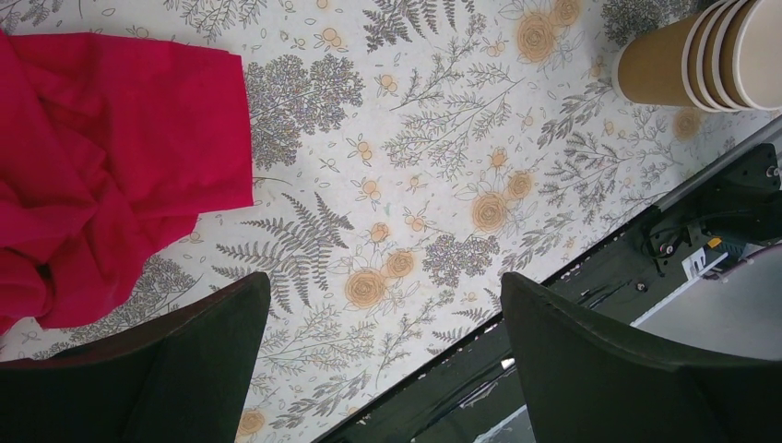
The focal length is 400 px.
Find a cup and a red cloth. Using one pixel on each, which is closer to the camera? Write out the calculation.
Cup: at (647, 78), depth ~ 36.4 cm
Red cloth: at (125, 154), depth ~ 29.1 cm
Depths: 29.1 < 36.4
Closer to the camera: red cloth
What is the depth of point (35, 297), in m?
0.239
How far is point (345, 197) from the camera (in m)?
0.362
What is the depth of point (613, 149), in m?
0.429
